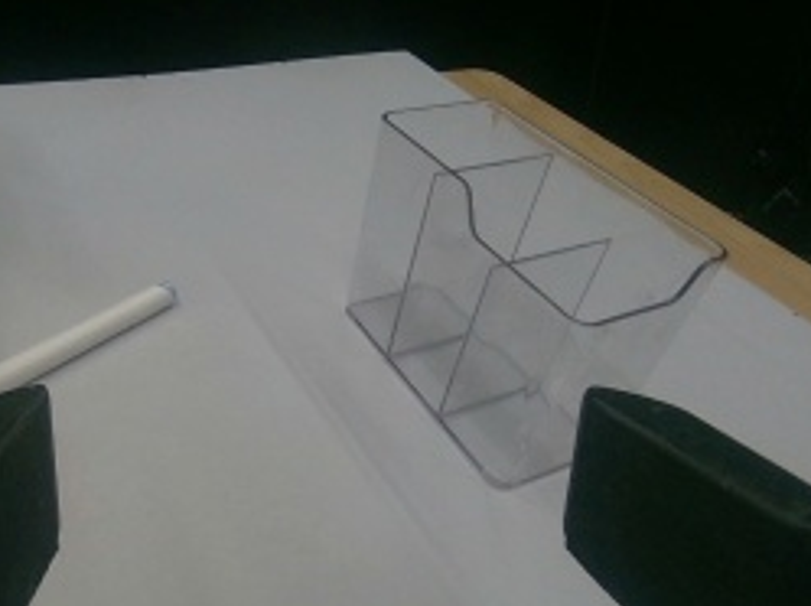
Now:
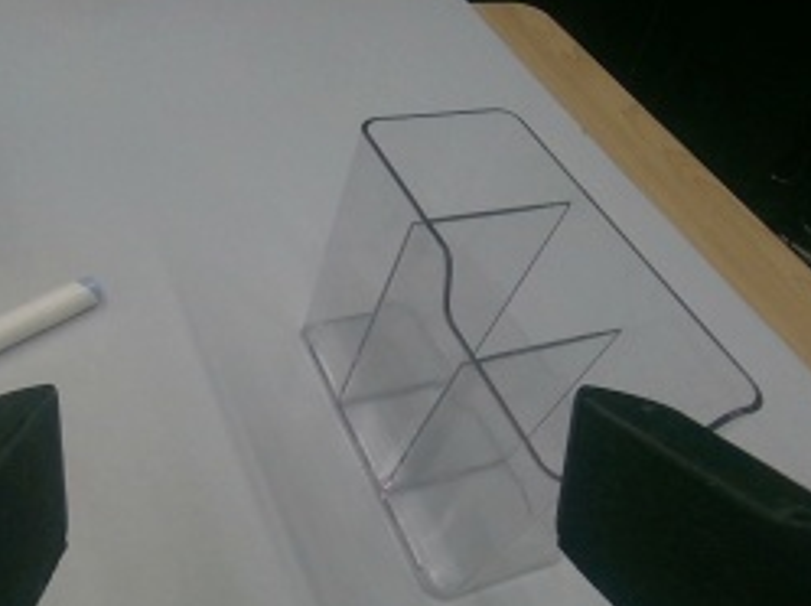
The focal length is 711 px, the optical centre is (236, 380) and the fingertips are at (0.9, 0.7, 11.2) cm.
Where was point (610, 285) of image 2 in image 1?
[596, 208]
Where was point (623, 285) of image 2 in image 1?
[605, 206]
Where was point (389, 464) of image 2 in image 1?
[438, 396]
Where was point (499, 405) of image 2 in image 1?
[537, 293]
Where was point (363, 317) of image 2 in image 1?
[394, 296]
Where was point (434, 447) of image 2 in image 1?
[472, 381]
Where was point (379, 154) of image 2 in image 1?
[400, 132]
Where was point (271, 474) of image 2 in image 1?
[342, 415]
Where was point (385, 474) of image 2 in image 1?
[437, 404]
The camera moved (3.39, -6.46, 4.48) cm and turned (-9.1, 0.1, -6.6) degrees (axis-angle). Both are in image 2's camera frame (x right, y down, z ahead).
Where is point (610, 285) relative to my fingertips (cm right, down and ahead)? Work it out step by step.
Same point in image 1: (596, 208)
Lens distortion: small
Without the rotation = (596, 208) rotated by (9.1, -0.1, 6.6) degrees = (637, 129)
Parallax in y = 129 − 285 = -156 px
Pixels from centre = 129 − 380 = -251 px
Depth = (focal length × move down − pixels from centre × move ahead) ÷ parallax = (711 × (-6.46) − (-251) × 4.48) ÷ (-156) = (-4593.06 − (-1124.48)) ÷ (-156) = -3468.58 ÷ (-156) = 22.2 cm
Right of the camera = (x − centre x) × depth ÷ focal length = (610 − 236) × 22.2 ÷ 711 = 11.7 cm
Down from the camera = (y − centre y) × depth ÷ focal length = (285 − 380) × 22.2 ÷ 711 = -3.0 cm
From the fingertips = (right, down, depth) − fingertips = (11.7, -3.0, 22.2) − (0.9, 0.7, 11.2) = (10.8, -3.7, 11.0) cm
Would closing now pinch that exact spot? no
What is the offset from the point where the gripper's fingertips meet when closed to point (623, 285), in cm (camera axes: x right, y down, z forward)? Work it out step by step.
Same point in image 1: (605, 206)
Lens distortion: small
Without the rotation = (605, 206) rotated by (9.1, -0.1, 6.6) degrees = (646, 128)
Parallax in y = 128 − 285 = -157 px
Pixels from centre = 128 − 380 = -252 px
Depth = (focal length × move down − pixels from centre × move ahead) ÷ parallax = (711 × (-6.46) − (-252) × 4.48) ÷ (-157) = (-4593.06 − (-1128.96)) ÷ (-157) = -3464.1 ÷ (-157) = 22.1 cm
Right of the camera = (x − centre x) × depth ÷ focal length = (623 − 236) × 22.1 ÷ 711 = 12.0 cm
Down from the camera = (y − centre y) × depth ÷ focal length = (285 − 380) × 22.1 ÷ 711 = -3.0 cm
From the fingertips = (right, down, depth) − fingertips = (12.0, -3.0, 22.1) − (0.9, 0.7, 11.2) = (11.1, -3.7, 10.9) cm
Would closing now pinch that exact spot? no
